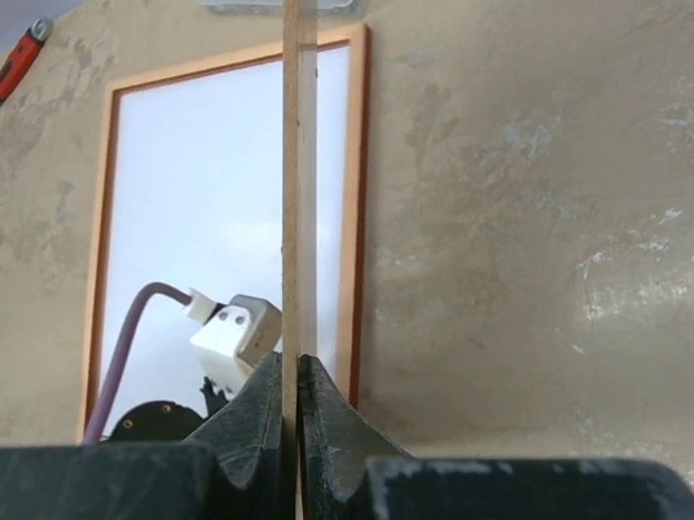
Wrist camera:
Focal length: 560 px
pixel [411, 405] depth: 0.472 m
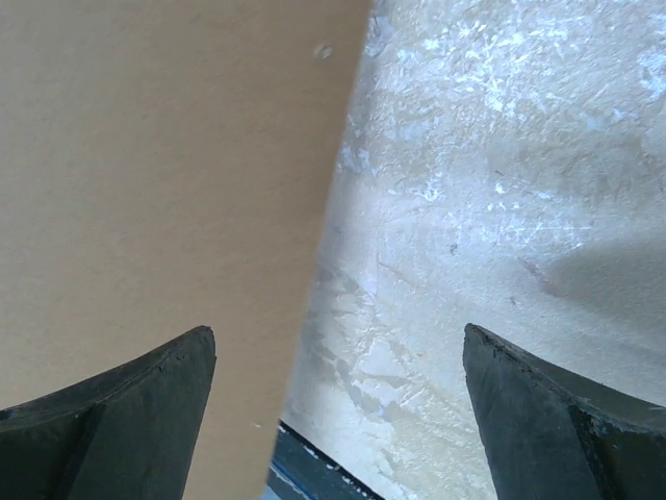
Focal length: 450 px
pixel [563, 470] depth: 0.079 m
